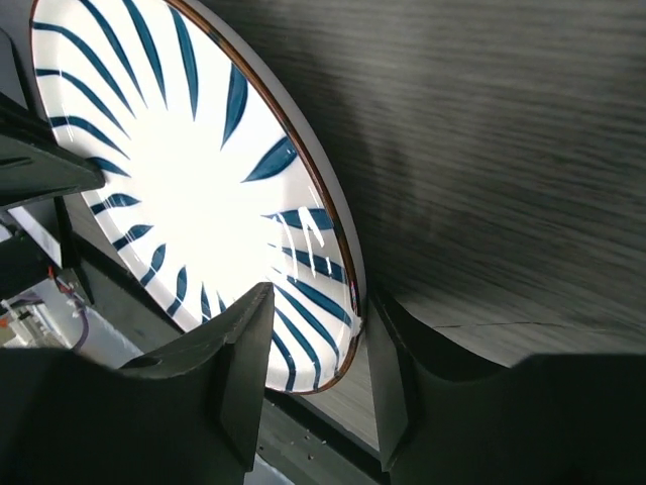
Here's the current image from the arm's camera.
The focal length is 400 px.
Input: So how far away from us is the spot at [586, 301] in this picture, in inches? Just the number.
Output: 4.0
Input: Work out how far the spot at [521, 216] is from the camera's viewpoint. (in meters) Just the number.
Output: 0.101
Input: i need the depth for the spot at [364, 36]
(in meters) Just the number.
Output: 0.102
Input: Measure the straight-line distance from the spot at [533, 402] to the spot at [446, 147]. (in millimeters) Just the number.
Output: 80
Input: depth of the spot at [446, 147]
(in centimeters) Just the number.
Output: 10.4
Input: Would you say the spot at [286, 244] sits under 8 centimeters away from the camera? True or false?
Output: False.
